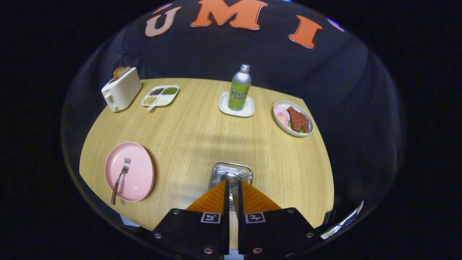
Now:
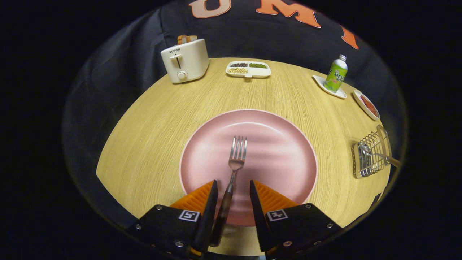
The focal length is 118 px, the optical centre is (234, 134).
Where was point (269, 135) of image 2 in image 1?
[139, 159]
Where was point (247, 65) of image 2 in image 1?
[162, 91]
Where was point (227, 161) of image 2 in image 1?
[121, 172]
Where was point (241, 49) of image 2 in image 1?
[175, 67]
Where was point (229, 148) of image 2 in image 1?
[123, 165]
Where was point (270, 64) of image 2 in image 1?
[185, 86]
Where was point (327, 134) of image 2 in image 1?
[187, 160]
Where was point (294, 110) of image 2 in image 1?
[167, 138]
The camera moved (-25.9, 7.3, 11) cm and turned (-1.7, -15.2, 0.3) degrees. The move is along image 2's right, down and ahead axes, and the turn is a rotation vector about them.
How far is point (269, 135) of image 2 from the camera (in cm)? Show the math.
In image 1: (139, 159)
Lens distortion: too large to triangulate
Depth by eye ≈ 20.8 cm
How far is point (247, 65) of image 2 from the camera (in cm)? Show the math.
In image 1: (162, 91)
Lens distortion: too large to triangulate
Depth by eye ≈ 38.7 cm
